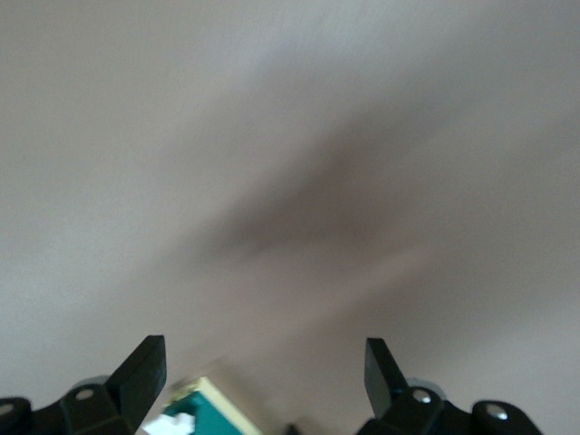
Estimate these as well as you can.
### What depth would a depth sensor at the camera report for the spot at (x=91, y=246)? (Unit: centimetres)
27.8

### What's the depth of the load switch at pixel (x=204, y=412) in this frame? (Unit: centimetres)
29.6

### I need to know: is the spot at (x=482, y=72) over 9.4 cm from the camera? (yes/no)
yes

